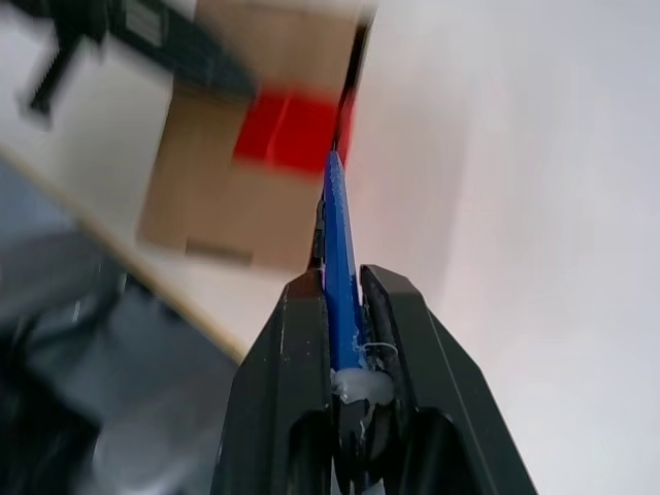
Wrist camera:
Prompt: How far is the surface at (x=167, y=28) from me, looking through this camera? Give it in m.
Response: The camera is 0.166 m from the surface at (x=167, y=28).

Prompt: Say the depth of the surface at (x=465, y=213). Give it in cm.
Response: I'd say 26.5 cm.

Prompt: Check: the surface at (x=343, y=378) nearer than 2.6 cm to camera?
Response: no

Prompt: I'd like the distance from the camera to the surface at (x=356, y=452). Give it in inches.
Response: Maybe 2.4 in.

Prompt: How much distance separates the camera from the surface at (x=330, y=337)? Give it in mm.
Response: Looks like 70 mm.

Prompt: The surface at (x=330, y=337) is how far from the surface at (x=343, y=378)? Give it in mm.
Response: ~9 mm

